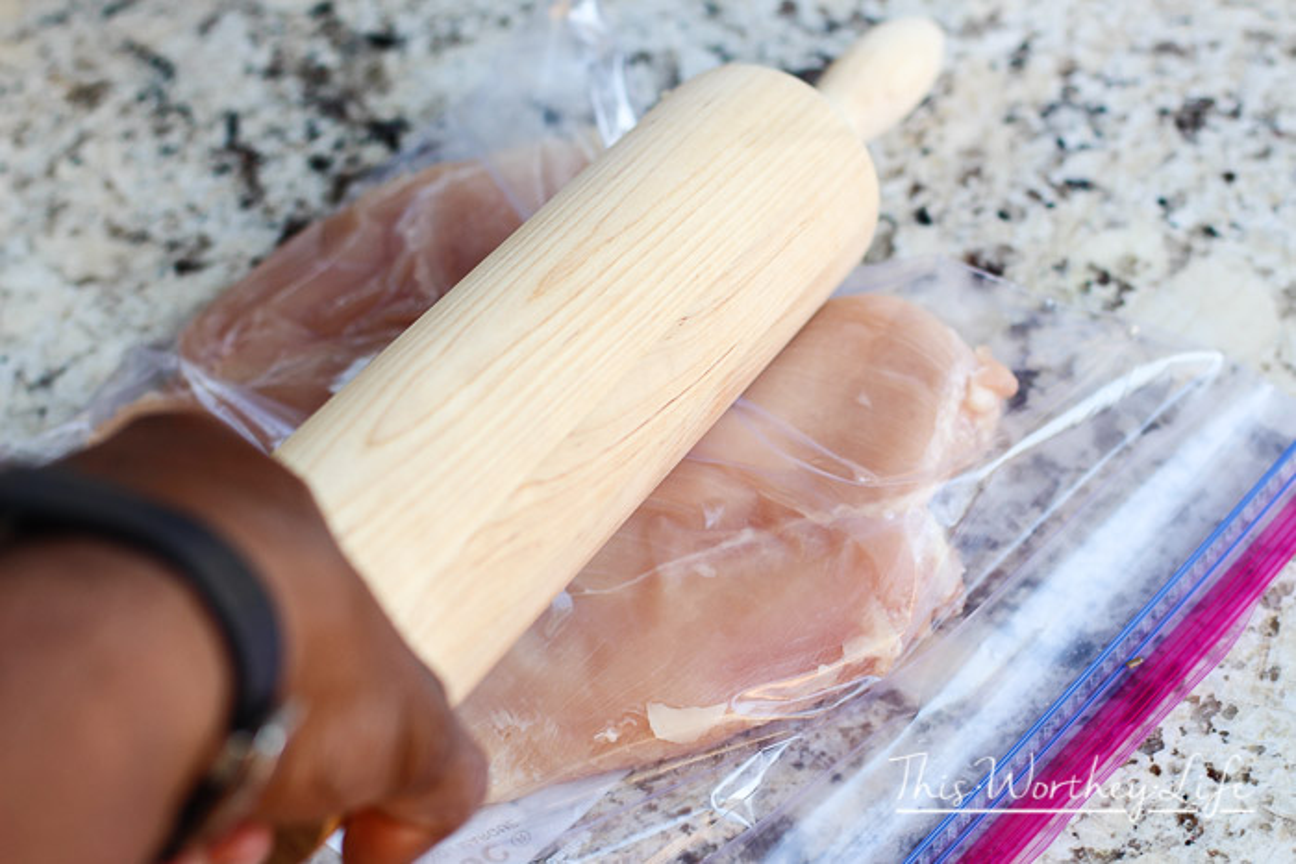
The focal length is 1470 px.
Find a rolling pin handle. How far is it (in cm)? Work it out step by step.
Position in the image: (885, 74)
Edge pixels: (843, 113), (937, 26)
Apparent span = √((937 - 843)² + (113 - 26)²) = 128 px
Actual span ≈ 4.5 cm
Depth = focal length × actual span / apparent span = 1470 × 4.5 / 128 = 51.7 cm
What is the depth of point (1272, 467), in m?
0.497
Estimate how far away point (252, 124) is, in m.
0.638
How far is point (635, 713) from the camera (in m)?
0.440
